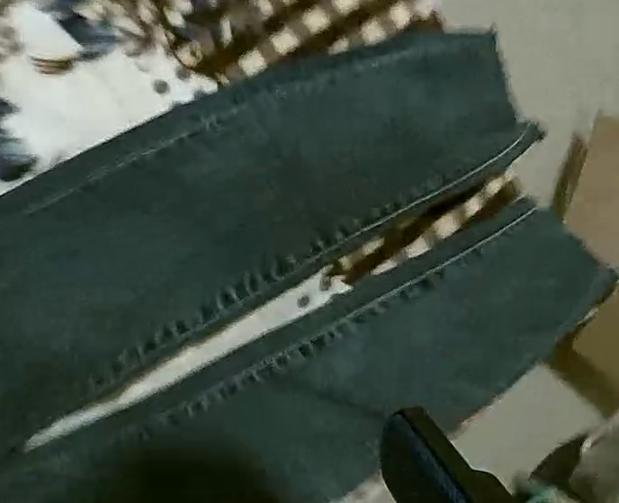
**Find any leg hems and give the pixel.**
column 504, row 146

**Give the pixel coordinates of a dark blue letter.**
Can't see any dark blue letter.

